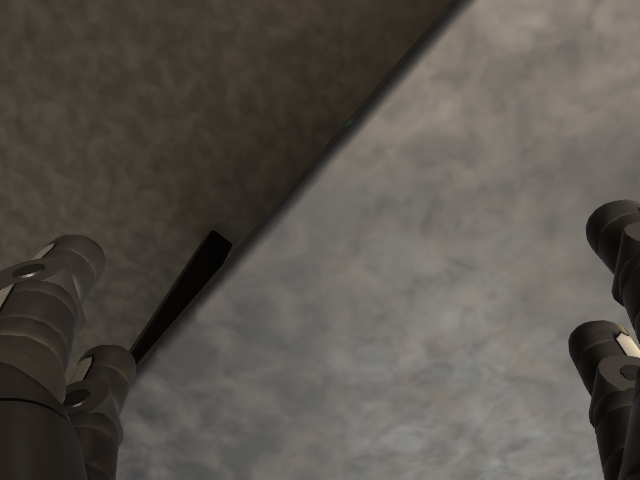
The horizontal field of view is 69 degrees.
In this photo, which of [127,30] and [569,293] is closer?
[569,293]

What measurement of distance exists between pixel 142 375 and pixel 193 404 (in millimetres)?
60

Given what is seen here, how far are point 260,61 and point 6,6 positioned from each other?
584mm

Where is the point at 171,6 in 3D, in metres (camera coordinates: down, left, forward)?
(-0.525, 0.334, 1.042)

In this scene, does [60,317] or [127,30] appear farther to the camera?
[127,30]

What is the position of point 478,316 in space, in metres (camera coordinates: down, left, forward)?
(0.071, -0.148, 0.433)

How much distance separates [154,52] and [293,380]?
0.917m

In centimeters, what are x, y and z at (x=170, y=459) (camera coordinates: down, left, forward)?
(24.3, 16.6, 51.3)

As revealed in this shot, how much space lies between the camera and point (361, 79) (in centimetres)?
109.2

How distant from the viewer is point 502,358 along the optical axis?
450mm

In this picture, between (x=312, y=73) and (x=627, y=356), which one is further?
(x=312, y=73)

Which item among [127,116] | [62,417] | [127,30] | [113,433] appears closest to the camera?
[62,417]

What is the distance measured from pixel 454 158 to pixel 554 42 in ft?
0.353

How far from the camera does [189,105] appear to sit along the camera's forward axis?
1.124 m

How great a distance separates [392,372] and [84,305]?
1172mm

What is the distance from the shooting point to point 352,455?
504mm

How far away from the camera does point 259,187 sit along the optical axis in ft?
3.936

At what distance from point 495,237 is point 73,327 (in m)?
0.366

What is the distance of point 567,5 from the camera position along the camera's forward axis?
332 millimetres

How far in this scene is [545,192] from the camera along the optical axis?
38.5cm

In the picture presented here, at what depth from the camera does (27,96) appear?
3.693ft

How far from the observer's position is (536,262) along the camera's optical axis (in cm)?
41.0

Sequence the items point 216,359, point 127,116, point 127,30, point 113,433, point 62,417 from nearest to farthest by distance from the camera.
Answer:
point 62,417 → point 113,433 → point 216,359 → point 127,30 → point 127,116
